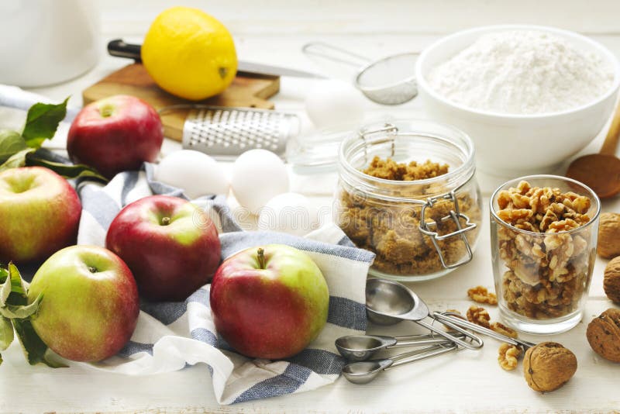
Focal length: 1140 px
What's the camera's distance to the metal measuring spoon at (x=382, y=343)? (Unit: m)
0.759 meters.
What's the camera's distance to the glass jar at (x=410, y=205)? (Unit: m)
0.800 meters.
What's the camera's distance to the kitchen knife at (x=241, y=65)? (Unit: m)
1.123 meters.
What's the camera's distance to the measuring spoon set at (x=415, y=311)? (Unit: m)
0.777 meters.
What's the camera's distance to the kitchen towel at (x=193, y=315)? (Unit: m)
0.772 meters.
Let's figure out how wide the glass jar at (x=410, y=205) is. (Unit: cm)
11.5 centimeters.
